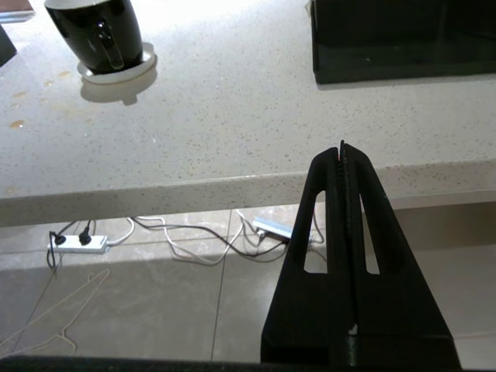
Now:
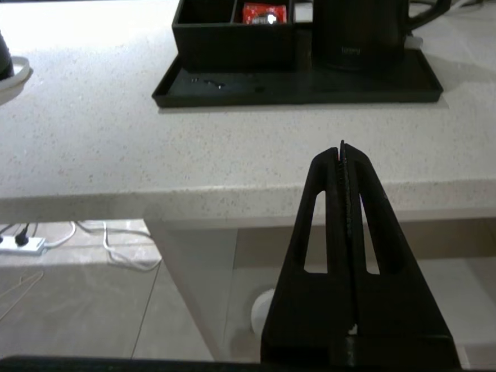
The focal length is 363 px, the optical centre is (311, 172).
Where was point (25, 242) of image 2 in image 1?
[88, 240]
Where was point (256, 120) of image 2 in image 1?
[431, 92]
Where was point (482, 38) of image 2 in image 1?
out of view
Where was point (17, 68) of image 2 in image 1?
[145, 53]
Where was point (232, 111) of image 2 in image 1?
[399, 84]
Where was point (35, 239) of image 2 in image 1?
[97, 237]
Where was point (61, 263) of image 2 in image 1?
[126, 260]
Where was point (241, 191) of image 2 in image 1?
[459, 165]
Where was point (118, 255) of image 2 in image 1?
[182, 250]
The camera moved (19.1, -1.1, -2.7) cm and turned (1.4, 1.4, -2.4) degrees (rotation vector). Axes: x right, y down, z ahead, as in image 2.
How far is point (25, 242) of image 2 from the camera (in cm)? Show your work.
Same point in image 1: (88, 240)
Lens distortion: small
With the camera's turn undone = (88, 240) rotated by (-1.4, -1.4, 2.4) degrees = (72, 241)
Shift in x = 72 - 25 = 47 px
Pixels from centre = 72 - 311 = -239 px
Depth = (focal length * move right - pixels from centre * move ahead) / shift = (363 * 19.1 - (-239) * (-2.7)) / 47 = (6933.3 - 645.3) / 47 = 6288 / 47 = 133.8 cm
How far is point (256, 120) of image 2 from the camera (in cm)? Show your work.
Same point in image 1: (431, 92)
Lens distortion: small
With the camera's turn undone = (431, 92) rotated by (-1.4, -1.4, 2.4) degrees = (424, 107)
Shift in x = 424 - 256 = 168 px
Pixels from centre = 424 - 311 = 113 px
Depth = (focal length * move right - pixels from centre * move ahead) / shift = (363 * 19.1 - 113 * (-2.7)) / 168 = (6933.3 - (-305.1)) / 168 = 7238.4 / 168 = 43.1 cm
